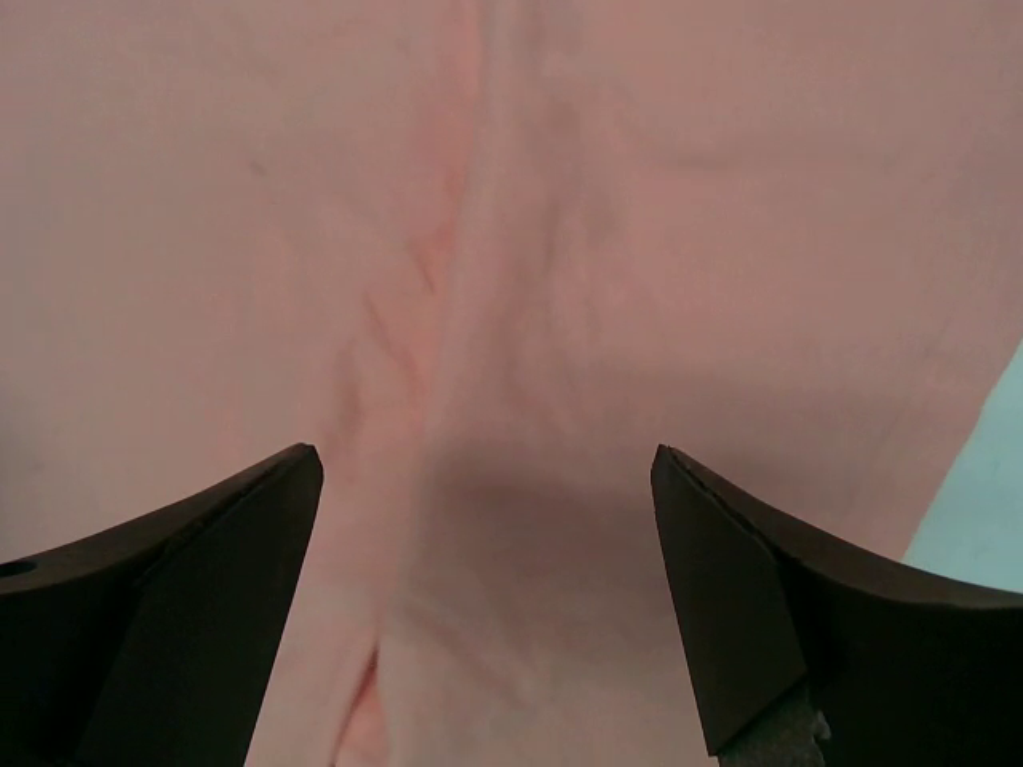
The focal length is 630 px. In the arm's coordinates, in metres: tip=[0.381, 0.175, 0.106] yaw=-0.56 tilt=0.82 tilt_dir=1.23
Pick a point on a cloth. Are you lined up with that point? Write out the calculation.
Cloth: pixel (465, 288)
Where the gripper would land, going straight down: (549, 415)
Error right in the picture: about -0.033 m
Error up in the picture: about 0.049 m
Picture right, in the arm's axes = (cos(yaw), sin(yaw)) = (cos(-0.56), sin(-0.56)) = (0.847, -0.531)
Picture up, in the arm's axes = (-sin(yaw), cos(yaw)) = (0.531, 0.847)
Move = error right * picture right + error up * picture up = -0.033 * (0.847, -0.531) + 0.049 * (0.531, 0.847) = (-0.002, 0.059) m
Target = tip + move = (0.381, 0.175) + (-0.002, 0.059) = (0.379, 0.234) m
Length of the move = sqrt((-0.002)^2 + 0.059^2) = 0.059 m
Lined up (within 0.02 m)? 0.059 >= 0.02, so no
